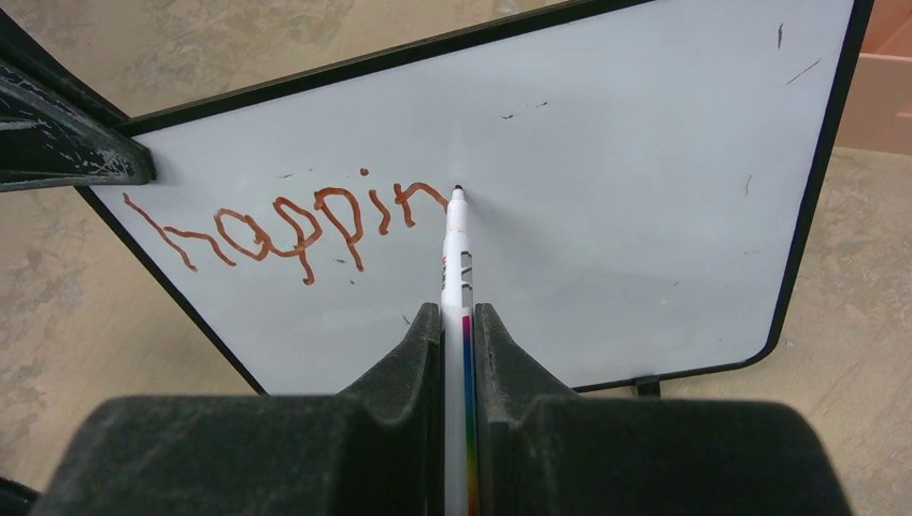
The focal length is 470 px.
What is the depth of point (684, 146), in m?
0.182
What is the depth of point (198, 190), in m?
0.195
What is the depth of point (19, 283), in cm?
40.0
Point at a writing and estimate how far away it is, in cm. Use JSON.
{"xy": [293, 214], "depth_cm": 20.4}
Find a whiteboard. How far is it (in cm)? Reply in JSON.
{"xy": [618, 126], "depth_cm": 17.7}
